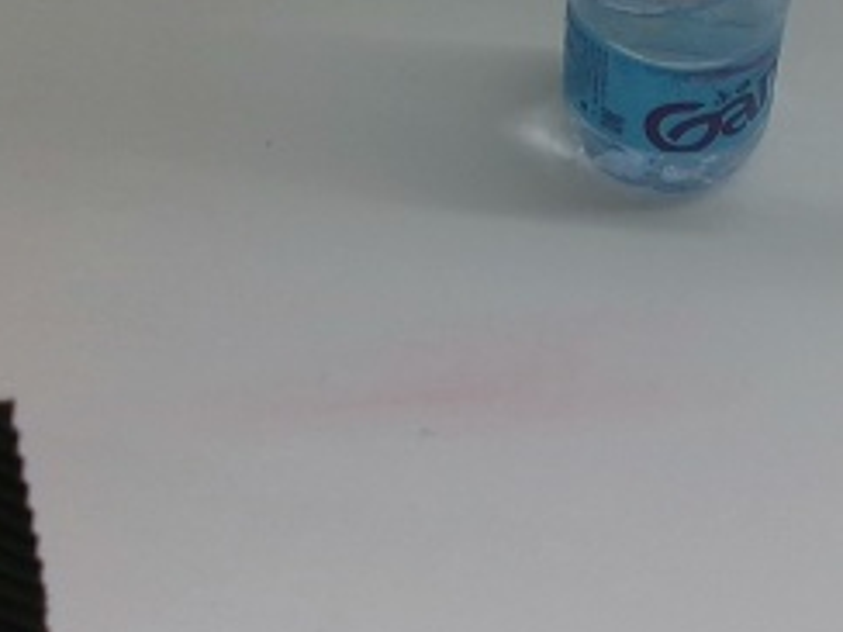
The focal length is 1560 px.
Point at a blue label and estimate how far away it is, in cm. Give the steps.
Location: (668, 108)
Endpoints: (565, 77), (767, 107)
Size in the image = √((767 - 565)² + (107 - 77)²) = 204 px
Physical size ≈ 6.1 cm
Depth = focal length · physical size / size in the image = 1560 · 6.1 / 204 = 46.6 cm
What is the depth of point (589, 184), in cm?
48.1
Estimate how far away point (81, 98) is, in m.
0.49
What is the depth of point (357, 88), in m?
0.50
